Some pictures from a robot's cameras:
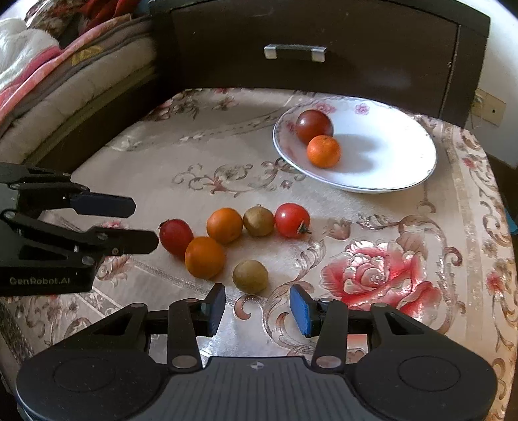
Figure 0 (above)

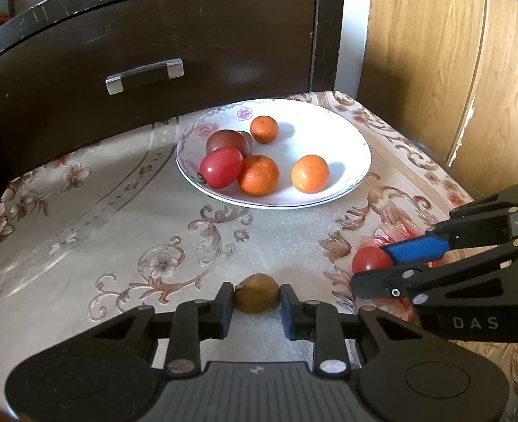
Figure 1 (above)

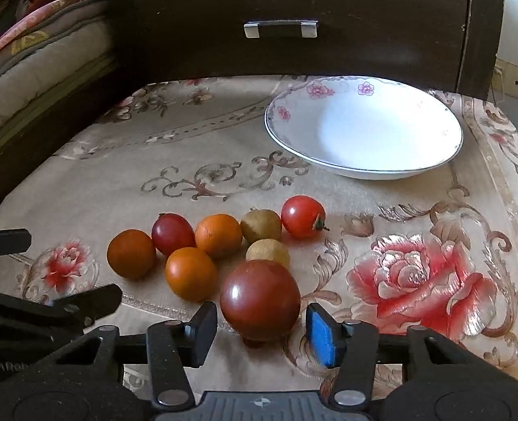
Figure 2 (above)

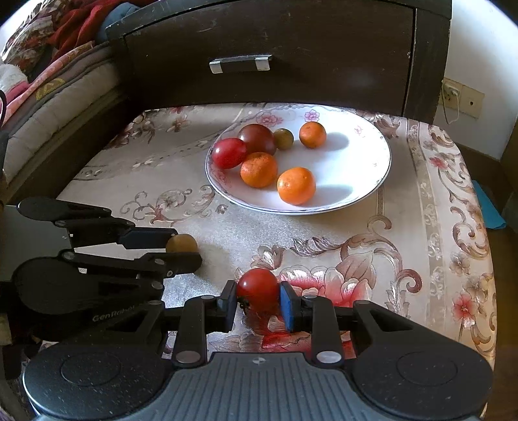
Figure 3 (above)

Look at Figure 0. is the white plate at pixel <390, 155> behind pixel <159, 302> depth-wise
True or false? true
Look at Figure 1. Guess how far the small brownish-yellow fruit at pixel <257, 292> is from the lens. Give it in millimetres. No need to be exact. around 144 millimetres
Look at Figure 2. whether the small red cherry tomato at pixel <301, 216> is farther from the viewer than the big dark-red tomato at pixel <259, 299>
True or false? true
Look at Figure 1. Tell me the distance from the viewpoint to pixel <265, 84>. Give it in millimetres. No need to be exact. around 326 millimetres
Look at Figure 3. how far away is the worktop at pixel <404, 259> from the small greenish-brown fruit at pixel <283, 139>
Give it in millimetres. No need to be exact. around 174 millimetres
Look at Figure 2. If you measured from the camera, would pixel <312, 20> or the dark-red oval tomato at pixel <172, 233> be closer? the dark-red oval tomato at pixel <172, 233>
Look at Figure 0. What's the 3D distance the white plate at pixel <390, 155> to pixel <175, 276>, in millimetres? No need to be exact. around 261 millimetres
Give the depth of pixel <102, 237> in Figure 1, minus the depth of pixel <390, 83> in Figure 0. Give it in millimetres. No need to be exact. -89 millimetres
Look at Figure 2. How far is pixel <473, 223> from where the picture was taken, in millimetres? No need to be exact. around 188 millimetres
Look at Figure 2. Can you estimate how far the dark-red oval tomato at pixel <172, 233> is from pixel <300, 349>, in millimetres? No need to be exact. around 110 millimetres
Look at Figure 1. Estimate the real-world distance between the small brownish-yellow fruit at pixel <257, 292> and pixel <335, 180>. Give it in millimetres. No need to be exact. around 136 millimetres
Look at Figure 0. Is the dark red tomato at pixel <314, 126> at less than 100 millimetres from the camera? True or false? false
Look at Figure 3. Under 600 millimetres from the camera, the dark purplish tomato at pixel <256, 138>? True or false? true
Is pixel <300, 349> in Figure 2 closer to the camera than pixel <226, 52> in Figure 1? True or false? true
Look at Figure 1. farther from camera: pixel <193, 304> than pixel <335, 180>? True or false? false
